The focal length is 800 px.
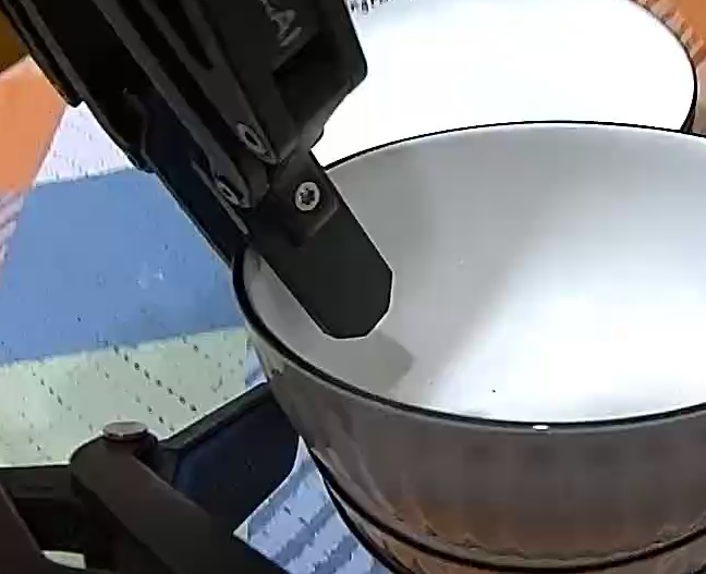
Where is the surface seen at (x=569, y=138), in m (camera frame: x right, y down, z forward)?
(0.049, -0.034, 0.178)

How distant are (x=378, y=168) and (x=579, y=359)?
2.32 inches

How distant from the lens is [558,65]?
361 mm

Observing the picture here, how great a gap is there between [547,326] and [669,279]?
2.8 cm

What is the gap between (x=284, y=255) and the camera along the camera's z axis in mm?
138

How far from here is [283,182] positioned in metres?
0.126

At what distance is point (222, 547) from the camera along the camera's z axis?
7.5 cm

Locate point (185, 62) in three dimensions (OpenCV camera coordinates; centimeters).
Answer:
(-2.2, -2.7, 9.9)

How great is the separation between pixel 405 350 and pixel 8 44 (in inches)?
25.48

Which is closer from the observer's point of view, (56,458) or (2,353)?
(56,458)

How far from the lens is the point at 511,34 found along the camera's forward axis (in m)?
0.379

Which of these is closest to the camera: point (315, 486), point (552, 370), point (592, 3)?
point (552, 370)

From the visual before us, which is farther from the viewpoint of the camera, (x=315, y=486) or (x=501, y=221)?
(x=315, y=486)

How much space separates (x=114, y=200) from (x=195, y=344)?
4.24 inches

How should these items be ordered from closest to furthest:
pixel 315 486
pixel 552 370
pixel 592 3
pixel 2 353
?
pixel 552 370
pixel 315 486
pixel 2 353
pixel 592 3

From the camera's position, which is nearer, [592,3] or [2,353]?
[2,353]

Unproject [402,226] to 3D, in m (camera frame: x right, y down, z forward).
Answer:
(0.011, -0.013, 0.177)

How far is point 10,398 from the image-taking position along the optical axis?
0.977 feet

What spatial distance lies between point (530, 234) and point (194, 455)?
101 millimetres

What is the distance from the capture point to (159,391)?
29.2cm

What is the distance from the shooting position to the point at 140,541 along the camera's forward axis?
2.99 inches

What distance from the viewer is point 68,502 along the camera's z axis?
3.57 inches

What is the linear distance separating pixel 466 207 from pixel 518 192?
12mm
